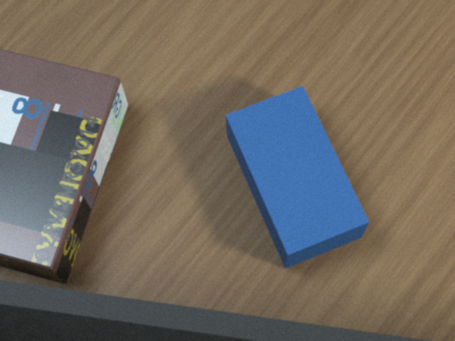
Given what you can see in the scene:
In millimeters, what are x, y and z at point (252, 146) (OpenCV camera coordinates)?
(11, -10, 353)

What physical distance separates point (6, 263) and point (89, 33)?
12.1 centimetres

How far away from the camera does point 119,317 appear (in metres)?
0.233

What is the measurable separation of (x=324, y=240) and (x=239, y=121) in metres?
0.063

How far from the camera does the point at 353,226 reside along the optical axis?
340 mm

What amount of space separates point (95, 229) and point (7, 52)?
0.087 meters

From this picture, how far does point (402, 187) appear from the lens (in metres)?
0.371

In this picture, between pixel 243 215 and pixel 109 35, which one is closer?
pixel 243 215

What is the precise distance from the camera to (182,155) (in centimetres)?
37.8

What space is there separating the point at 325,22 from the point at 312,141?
0.076 m

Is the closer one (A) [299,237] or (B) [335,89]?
(A) [299,237]

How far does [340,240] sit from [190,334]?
0.419 ft

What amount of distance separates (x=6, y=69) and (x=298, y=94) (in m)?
0.128

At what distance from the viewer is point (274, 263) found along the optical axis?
360mm

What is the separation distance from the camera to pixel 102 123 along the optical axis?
0.353 metres

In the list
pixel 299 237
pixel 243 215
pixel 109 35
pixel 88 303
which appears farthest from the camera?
pixel 109 35

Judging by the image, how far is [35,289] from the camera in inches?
9.31

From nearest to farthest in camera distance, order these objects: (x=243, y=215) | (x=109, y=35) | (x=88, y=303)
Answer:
(x=88, y=303), (x=243, y=215), (x=109, y=35)

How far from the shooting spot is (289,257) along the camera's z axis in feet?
1.122

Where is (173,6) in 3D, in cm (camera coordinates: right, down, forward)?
(-2.7, -8.0, 40.5)

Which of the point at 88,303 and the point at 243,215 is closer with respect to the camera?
the point at 88,303

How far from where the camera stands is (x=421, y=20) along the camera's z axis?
0.399 m

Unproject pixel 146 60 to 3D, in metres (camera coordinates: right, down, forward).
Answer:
(-0.039, -0.052, 0.395)
